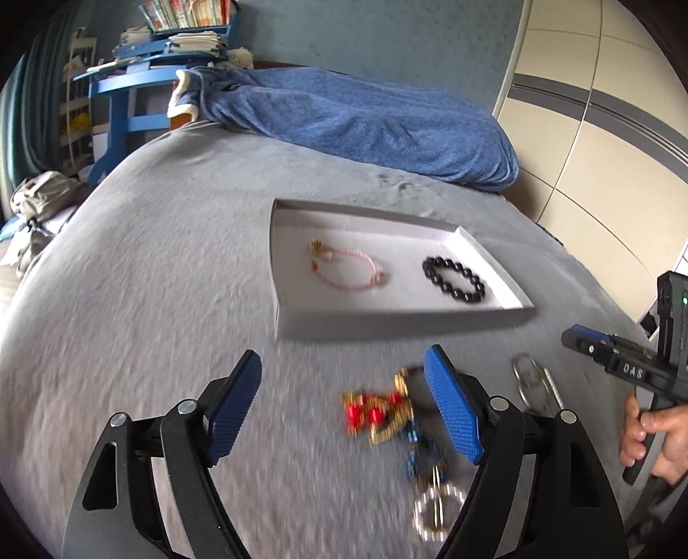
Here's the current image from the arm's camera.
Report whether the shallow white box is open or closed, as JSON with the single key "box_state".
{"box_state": "open"}

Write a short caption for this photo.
Sorting jewellery on a grey bed

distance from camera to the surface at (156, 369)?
Measured from the camera, the surface at (156, 369) is 14.2 cm away.

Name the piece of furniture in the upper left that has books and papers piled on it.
A blue desk

